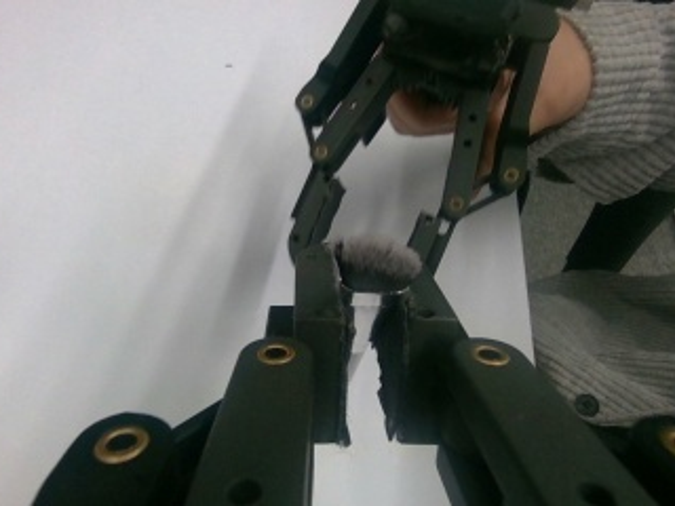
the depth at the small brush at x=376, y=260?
Depth: 9.4 centimeters.
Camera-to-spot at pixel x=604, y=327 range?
The depth is 37.8 centimeters.
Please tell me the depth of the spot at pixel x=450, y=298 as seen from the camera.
Its depth is about 27.7 centimeters.
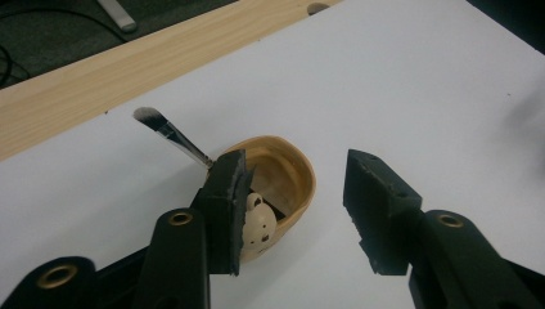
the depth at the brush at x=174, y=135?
Depth: 15.7 centimeters.
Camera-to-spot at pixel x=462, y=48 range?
The depth is 42.7 centimeters.
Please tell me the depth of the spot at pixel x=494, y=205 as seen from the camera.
Its depth is about 30.8 centimeters.
